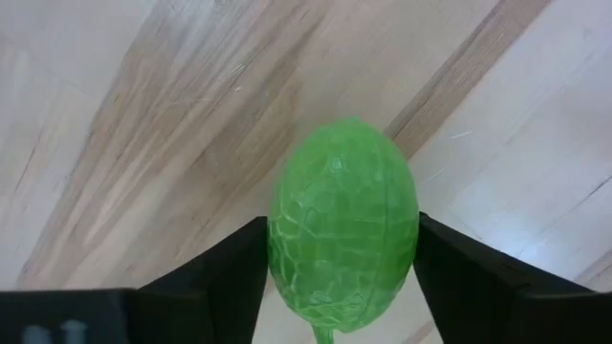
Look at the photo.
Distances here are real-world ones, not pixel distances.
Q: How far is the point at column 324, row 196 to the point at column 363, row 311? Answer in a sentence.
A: It comes to 3.5 cm.
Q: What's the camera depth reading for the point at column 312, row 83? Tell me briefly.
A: Maybe 11.1 cm.
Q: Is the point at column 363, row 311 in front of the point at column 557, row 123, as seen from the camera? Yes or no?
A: Yes
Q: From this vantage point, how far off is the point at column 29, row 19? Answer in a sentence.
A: I'd say 10.1 cm.
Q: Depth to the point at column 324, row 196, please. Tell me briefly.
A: 8.3 cm.
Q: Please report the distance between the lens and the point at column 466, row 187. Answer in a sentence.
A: It's about 12.6 cm away.
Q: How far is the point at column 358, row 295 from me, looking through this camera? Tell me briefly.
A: About 8.4 cm from the camera.
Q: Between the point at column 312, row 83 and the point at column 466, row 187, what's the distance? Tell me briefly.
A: Estimated: 7.5 cm.
